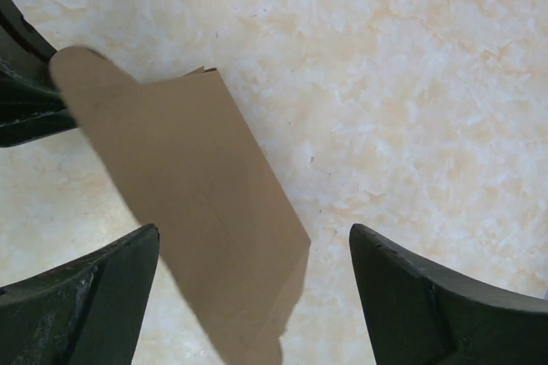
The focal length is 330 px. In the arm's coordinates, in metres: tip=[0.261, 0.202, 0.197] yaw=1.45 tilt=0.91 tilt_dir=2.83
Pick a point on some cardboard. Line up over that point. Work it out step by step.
Cardboard: at (167, 132)
Where the gripper would land: (227, 215)
Gap right in the picture ≈ -0.042 m
Gap up in the picture ≈ 0.056 m
Picture right, in the arm's axes = (cos(yaw), sin(yaw)) = (cos(1.45), sin(1.45)) = (0.121, 0.993)
Picture up, in the arm's axes = (-sin(yaw), cos(yaw)) = (-0.993, 0.121)
Move = gap right * picture right + gap up * picture up = -0.042 * (0.121, 0.993) + 0.056 * (-0.993, 0.121) = (-0.061, -0.035) m
New position = tip + move = (0.261, 0.202) + (-0.061, -0.035) = (0.200, 0.167) m
Distance to move = sqrt((-0.061)^2 + (-0.035)^2) = 0.070 m
Lined up to begin with (within 0.02 m)? 0.070 >= 0.02, so no
